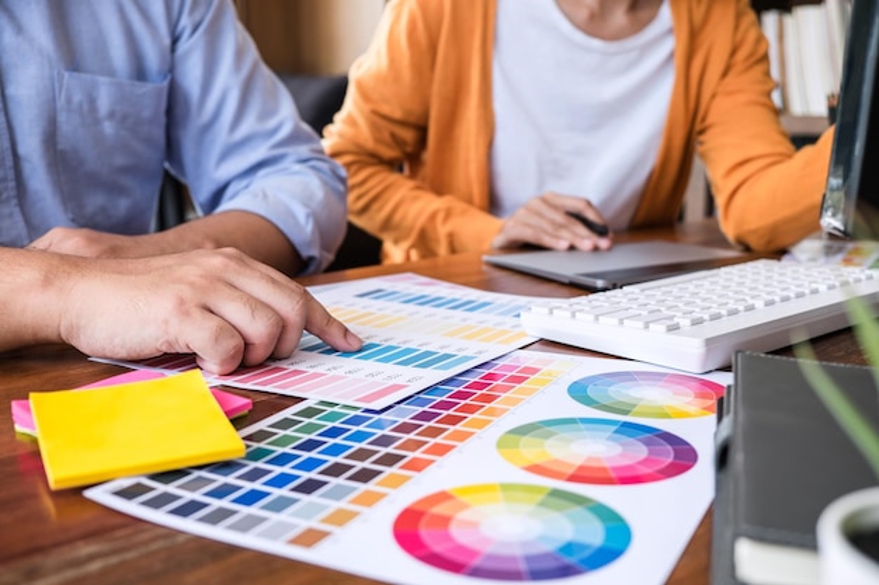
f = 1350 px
The distance from the camera to the color sample card seen at (392, 341) is 718 millimetres.
The estimated depth of the graphics tablet from the camera is 963 millimetres.
Straight-line distance, the pink sticky note seen at (124, 379) to the graphics tablet seen at (618, 263): 436 millimetres.
